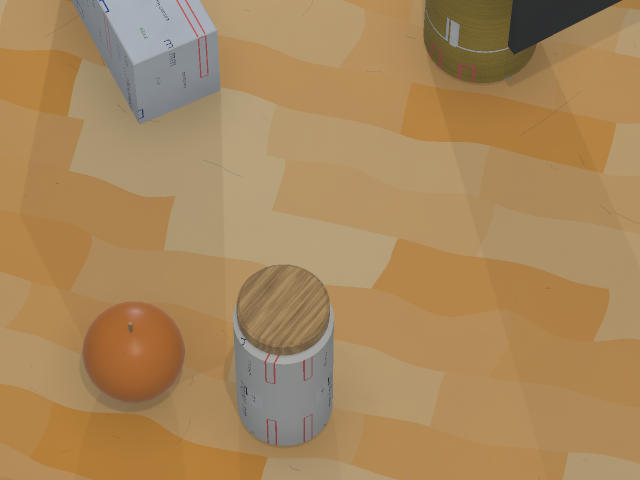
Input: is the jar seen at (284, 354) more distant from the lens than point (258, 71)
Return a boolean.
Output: false
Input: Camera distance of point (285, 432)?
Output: about 178 centimetres
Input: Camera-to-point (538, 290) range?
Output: about 186 centimetres
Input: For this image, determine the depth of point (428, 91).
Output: about 194 centimetres
